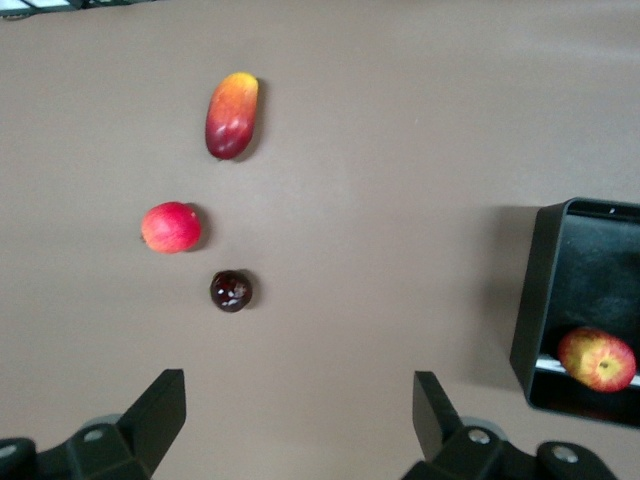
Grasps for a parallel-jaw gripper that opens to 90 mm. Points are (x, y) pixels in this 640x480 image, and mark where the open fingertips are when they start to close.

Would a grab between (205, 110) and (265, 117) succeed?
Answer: Yes

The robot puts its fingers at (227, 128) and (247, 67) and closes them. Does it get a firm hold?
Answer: No

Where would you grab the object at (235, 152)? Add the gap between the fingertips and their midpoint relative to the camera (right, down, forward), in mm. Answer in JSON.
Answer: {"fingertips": [[206, 110], [264, 119]], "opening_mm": 88, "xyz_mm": [-123, -181, 540]}

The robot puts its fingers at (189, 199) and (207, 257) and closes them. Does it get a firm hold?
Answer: No

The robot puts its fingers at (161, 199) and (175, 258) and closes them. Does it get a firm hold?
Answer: Yes

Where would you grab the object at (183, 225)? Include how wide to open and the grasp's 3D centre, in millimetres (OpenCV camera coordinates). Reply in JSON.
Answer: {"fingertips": [[168, 196], [176, 258]], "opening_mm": 90, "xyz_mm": [-219, -25, 560]}

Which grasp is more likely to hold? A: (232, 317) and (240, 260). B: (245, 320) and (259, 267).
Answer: A

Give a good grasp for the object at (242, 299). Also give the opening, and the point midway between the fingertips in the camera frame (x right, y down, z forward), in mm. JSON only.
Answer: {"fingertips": [[221, 263], [248, 312]], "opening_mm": 83, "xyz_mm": [-130, 64, 572]}

